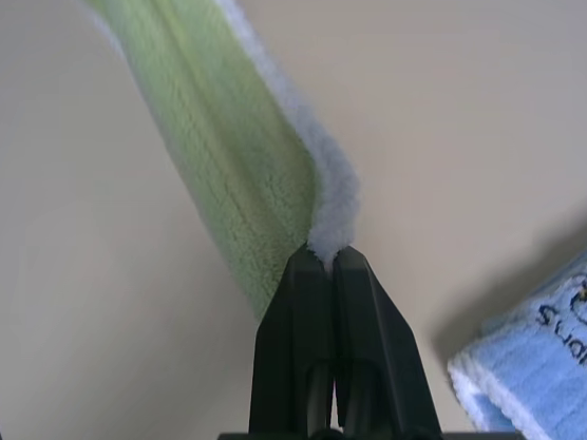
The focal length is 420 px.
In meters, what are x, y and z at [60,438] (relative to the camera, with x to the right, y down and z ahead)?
(-0.140, 0.131, 0.243)

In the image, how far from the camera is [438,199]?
24.7 centimetres

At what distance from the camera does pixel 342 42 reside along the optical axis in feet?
0.910

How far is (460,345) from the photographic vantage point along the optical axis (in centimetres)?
22.4

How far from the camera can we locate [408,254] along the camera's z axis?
0.782 ft

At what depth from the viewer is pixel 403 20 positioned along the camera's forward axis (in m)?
0.278

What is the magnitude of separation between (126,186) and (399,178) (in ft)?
0.608

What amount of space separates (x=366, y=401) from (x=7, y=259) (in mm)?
290

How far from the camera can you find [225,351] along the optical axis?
26.0 centimetres

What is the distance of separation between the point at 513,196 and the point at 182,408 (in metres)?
0.237

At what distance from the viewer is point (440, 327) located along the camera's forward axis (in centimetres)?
22.8

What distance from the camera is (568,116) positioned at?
0.253 m

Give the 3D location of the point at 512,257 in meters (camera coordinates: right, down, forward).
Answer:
(0.125, 0.022, 0.237)
